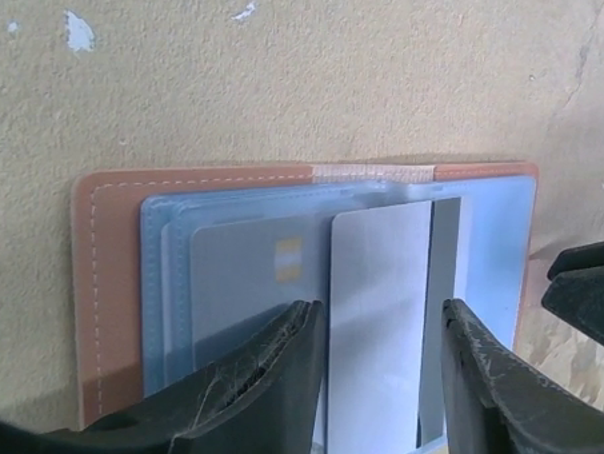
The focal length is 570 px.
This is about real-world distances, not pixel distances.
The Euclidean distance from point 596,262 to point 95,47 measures 6.4 inches.
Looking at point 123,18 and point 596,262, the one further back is point 596,262.
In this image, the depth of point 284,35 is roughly 5.7 inches.
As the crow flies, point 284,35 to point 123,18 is 1.5 inches.
